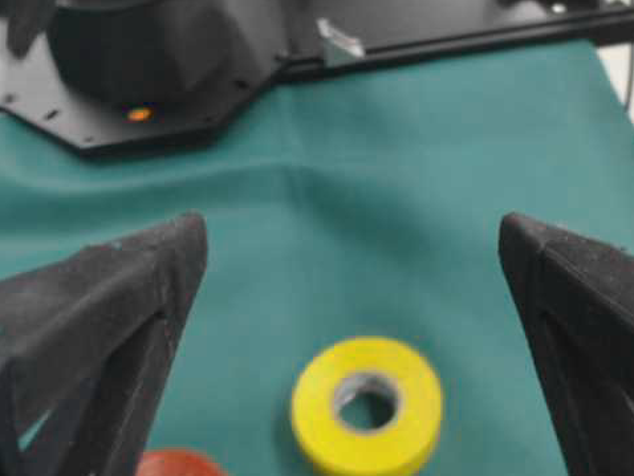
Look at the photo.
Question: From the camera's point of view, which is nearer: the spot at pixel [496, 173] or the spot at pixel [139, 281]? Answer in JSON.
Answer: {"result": "spot at pixel [139, 281]"}

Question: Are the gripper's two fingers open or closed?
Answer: The gripper's fingers are open, with a wide gap between them.

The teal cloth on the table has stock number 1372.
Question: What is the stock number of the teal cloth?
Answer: The teal cloth's stock number is 1372.

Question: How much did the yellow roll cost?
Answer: Can't tell from the photo.

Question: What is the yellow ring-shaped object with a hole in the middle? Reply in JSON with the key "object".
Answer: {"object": "roll of tape"}

